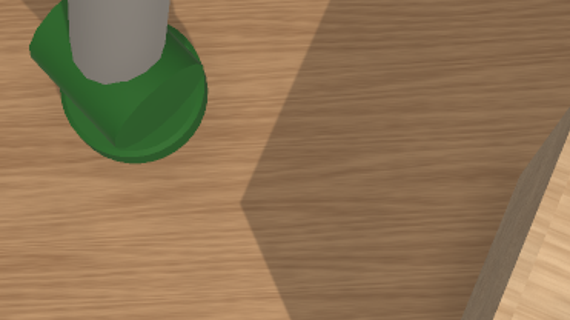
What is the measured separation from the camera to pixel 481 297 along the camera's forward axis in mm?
901

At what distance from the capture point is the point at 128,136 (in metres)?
0.971

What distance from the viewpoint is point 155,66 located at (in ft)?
3.077

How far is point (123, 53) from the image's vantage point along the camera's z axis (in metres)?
0.890

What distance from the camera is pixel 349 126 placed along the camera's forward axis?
1.071 metres

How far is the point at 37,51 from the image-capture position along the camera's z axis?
3.162 feet

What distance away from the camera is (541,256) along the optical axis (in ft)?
2.409
